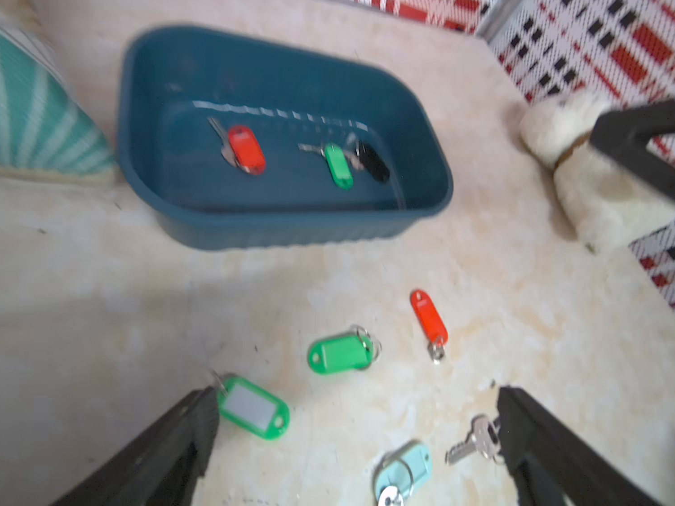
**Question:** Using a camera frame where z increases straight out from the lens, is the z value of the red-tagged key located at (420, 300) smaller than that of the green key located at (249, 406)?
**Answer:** no

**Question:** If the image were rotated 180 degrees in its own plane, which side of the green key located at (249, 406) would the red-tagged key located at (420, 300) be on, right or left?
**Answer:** left

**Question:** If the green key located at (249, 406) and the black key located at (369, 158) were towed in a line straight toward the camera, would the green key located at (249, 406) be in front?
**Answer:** yes

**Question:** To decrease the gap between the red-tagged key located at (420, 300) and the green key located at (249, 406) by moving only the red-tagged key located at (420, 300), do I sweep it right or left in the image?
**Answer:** left

